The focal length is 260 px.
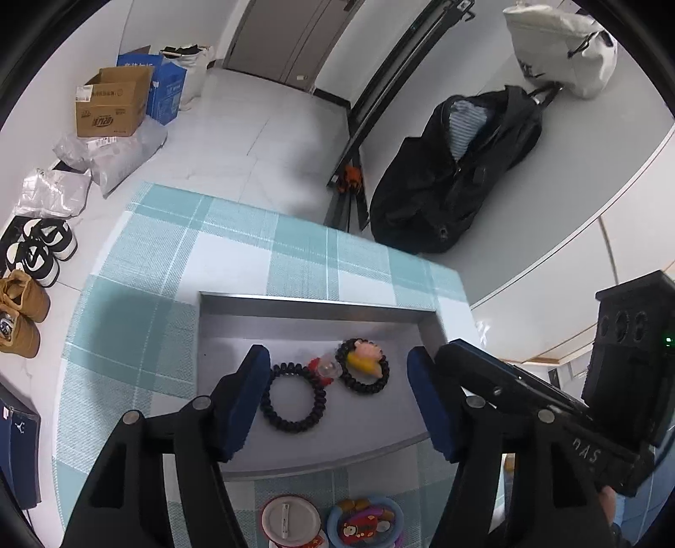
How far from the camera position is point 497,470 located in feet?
0.142

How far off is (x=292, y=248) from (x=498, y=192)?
18.09 inches

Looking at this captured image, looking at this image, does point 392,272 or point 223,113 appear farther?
point 223,113

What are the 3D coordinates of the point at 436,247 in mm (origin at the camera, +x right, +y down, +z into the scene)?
(211, -84, 517)

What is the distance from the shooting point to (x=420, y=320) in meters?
0.221

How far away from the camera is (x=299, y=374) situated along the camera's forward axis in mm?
187

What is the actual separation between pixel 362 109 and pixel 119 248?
205.7cm

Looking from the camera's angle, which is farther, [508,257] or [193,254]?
[508,257]

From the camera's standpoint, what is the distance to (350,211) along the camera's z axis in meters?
1.028

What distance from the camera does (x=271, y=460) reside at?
0.476 ft

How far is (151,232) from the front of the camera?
18.7 cm

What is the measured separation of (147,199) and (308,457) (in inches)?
10.77

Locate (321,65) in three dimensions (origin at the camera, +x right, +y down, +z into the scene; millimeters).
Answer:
(-134, -1901, 1620)

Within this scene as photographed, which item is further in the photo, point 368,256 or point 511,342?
point 511,342

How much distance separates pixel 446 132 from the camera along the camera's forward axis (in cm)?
34.8

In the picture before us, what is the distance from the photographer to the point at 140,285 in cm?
16.2

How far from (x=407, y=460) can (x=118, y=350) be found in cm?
24.9

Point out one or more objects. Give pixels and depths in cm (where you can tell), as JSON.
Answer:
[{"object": "table", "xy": [236, 252], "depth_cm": 22.5}, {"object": "black jacket", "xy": [456, 168], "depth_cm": 41.0}, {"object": "grey tray", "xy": [320, 304], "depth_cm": 16.3}, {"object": "round white badge", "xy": [289, 519]}, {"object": "black spiral hair tie", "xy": [294, 395]}, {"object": "black stand", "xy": [359, 139], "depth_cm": 92.6}]
